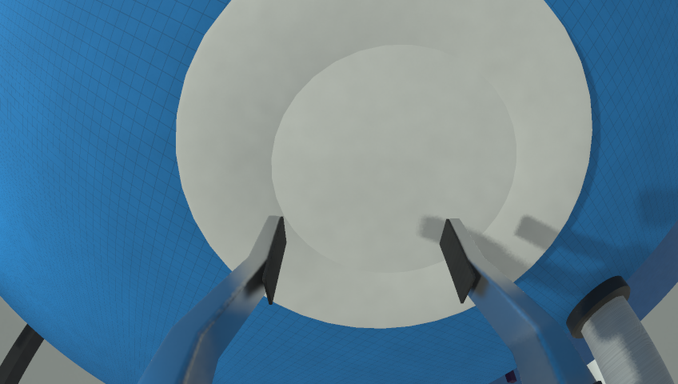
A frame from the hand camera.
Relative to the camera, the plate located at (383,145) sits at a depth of 5 inches.
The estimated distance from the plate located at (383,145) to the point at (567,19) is 5 inches.
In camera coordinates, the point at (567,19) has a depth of 4 inches.
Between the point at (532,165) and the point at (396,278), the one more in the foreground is the point at (532,165).
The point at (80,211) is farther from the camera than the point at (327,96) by 2 inches.
